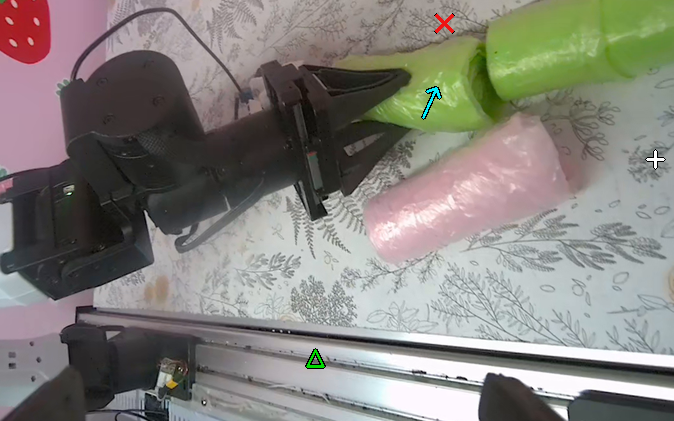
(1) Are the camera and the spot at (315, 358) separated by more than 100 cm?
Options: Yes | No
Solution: No
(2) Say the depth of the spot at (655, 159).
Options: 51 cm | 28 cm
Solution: 28 cm
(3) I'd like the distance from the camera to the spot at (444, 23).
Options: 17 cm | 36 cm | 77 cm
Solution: 36 cm
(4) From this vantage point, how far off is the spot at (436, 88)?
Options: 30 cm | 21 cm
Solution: 30 cm
